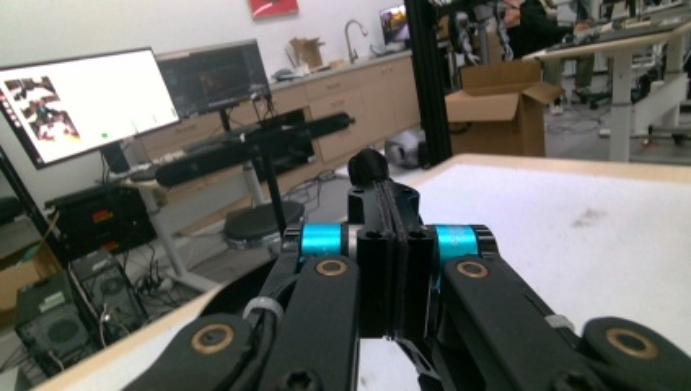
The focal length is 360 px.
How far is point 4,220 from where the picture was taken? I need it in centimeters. 212.9cm.
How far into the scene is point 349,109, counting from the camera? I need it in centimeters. 321.0cm.
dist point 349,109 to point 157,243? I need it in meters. 1.908m.
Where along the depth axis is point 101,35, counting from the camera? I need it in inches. 96.6in.
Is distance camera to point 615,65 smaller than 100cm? No.
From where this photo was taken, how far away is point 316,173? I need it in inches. 123.1in.
